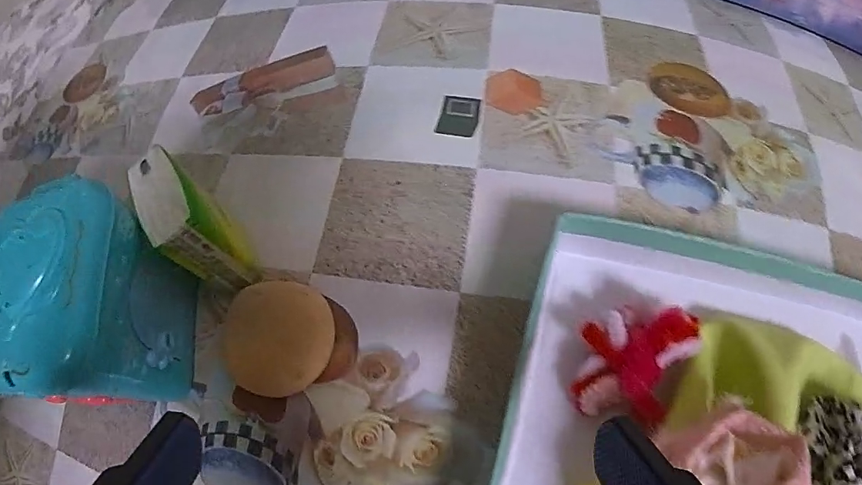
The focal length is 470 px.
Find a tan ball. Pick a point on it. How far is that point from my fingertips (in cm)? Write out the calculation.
Where the fingertips would meet: at (397, 406), depth ≈ 12.9 cm
Tan ball: at (279, 333), depth ≈ 19.1 cm
Forward = object depth - fingertip depth = 19.1 - 12.9 = 6.2 cm
Right of the fingertips ≈ -4.8 cm
Down from the fingertips ≈ -1.3 cm
Total distance = sqrt(forward^2 + right^2 + down^2) = sqrt(6.2^2 + (-4.8)^2 + (-1.3)^2) = 7.9 cm
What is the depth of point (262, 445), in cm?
18.9
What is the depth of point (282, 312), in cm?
19.4
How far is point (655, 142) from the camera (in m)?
0.204
